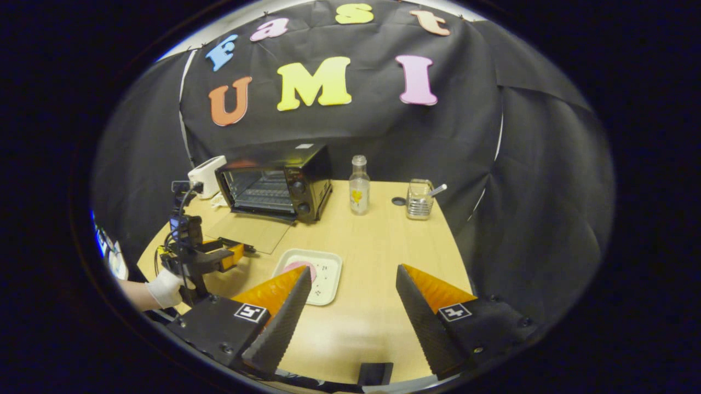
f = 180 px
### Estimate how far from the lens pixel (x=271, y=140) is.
Looks like 782 mm.

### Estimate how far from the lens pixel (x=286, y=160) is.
Looks like 451 mm.

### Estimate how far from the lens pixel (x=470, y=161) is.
Looks like 725 mm.

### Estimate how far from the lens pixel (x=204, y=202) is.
Looks like 622 mm.

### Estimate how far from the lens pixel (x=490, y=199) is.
Looks like 717 mm.

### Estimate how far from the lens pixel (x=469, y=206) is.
Looks like 868 mm.

